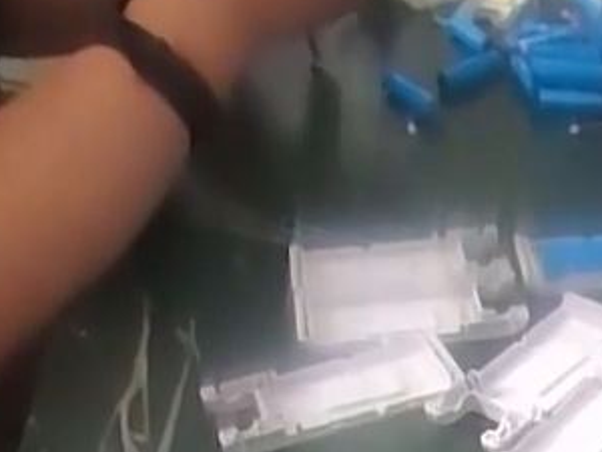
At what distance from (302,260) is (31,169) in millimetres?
134

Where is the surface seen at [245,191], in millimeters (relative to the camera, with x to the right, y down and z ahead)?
(-30, -19, 623)

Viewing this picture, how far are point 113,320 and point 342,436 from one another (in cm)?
13.8

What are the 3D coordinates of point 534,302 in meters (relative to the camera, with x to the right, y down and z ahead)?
(0.107, 0.035, 0.505)

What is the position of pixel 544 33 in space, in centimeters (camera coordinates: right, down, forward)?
(15.8, -12.5, 72.1)

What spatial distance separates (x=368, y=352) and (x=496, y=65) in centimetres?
31.0

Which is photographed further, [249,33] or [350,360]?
[249,33]

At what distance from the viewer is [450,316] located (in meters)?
0.514

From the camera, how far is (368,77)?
751 mm

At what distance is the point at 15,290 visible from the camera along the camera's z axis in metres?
0.529

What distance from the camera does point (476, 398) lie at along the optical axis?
45.9 cm

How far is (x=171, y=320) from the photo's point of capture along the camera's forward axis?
1.724 ft

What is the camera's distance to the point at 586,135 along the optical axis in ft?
2.201

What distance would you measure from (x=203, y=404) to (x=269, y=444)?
36 mm

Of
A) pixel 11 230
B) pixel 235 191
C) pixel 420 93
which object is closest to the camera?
pixel 11 230

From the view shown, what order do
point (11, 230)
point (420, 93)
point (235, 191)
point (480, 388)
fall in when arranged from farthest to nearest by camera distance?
1. point (420, 93)
2. point (235, 191)
3. point (11, 230)
4. point (480, 388)

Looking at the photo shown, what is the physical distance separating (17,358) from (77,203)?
77 mm

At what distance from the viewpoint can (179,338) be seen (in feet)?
1.710

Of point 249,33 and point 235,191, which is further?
point 249,33

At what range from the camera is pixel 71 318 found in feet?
1.755

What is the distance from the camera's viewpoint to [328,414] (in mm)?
467

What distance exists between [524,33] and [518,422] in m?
0.353

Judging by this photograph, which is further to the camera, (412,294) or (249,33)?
(249,33)
